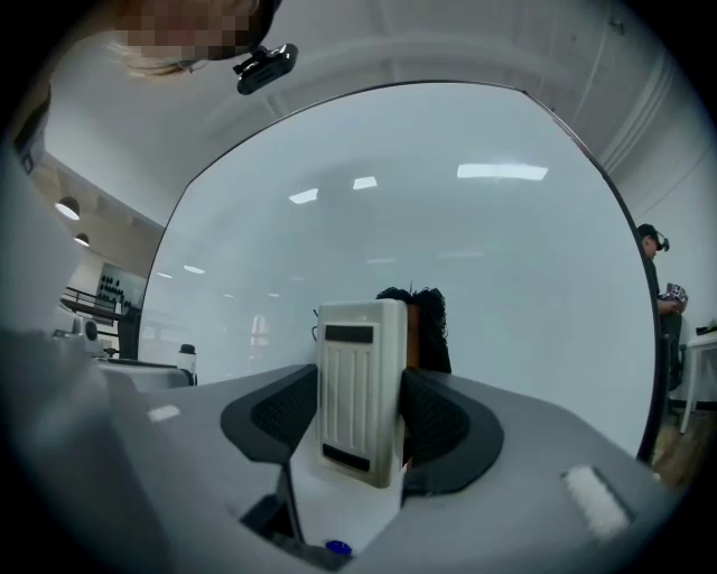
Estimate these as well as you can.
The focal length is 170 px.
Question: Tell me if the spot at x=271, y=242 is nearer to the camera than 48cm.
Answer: yes

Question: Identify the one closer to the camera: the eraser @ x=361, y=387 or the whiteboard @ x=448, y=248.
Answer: Pretty sure it's the eraser.

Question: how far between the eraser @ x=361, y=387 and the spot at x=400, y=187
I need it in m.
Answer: Roughly 0.185m.

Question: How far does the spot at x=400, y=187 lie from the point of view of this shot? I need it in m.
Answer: Around 0.167m.

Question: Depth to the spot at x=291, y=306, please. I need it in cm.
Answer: Maybe 16.3cm.

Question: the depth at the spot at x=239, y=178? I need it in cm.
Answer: The camera is 29.3cm from the spot at x=239, y=178.

